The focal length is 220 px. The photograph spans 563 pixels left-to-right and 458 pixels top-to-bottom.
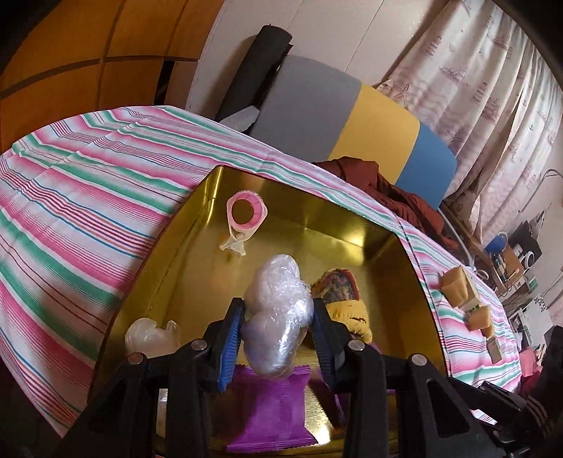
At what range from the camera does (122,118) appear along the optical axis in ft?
1.15

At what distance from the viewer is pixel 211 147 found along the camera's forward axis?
0.37 metres

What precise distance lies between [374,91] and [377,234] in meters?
0.92

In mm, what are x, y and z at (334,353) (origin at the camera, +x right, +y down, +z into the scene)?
(21, 39, 71)

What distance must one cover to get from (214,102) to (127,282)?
128.2 centimetres

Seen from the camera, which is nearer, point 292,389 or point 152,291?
point 292,389

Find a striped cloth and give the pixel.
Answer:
[70,197]

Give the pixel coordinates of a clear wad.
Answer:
(149, 336)

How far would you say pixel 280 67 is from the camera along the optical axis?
0.73m

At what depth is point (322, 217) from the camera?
285mm

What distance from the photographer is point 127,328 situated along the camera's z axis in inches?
3.88

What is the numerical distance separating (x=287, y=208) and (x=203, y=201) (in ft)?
0.35

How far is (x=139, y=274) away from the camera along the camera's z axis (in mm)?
111

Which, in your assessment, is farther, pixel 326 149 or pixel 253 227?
pixel 326 149

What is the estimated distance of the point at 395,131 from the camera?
82.8cm

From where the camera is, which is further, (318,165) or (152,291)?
(318,165)

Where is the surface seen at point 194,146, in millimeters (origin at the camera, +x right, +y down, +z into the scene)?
(-154, -187, 355)

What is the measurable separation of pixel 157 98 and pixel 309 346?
1.10 m

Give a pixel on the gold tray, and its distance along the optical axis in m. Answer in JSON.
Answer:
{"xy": [386, 246], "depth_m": 0.296}

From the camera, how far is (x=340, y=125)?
84.0cm
